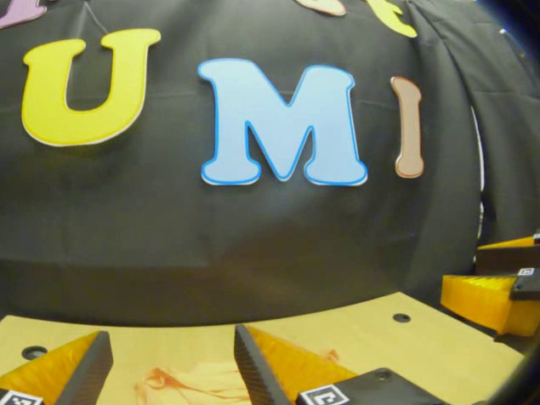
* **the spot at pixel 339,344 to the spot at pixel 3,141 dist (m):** 0.95
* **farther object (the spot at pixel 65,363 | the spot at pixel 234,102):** spot at pixel 234,102
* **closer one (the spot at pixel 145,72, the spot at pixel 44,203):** spot at pixel 44,203
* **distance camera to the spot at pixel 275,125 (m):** 0.61
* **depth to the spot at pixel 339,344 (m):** 0.53
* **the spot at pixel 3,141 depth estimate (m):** 0.39
